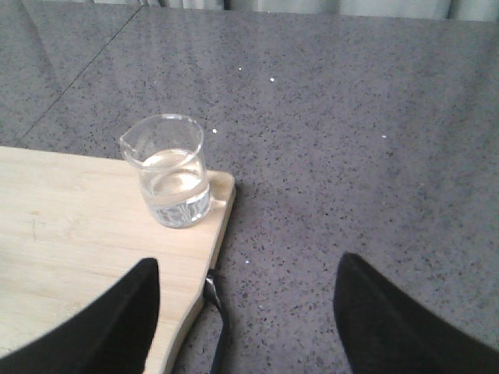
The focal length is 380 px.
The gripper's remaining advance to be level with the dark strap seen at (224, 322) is 8 centimeters.
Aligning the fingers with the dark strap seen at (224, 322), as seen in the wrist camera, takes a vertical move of 8 centimeters down.
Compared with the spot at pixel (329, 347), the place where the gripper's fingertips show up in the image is higher.
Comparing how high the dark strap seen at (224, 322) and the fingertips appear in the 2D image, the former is lower.
